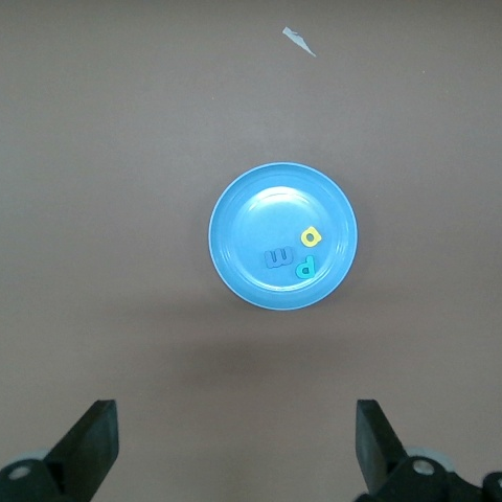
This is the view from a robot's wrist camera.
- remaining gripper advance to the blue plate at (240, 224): 39.6 cm
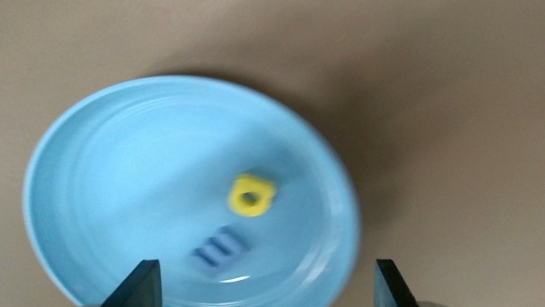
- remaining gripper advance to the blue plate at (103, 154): 5.5 cm
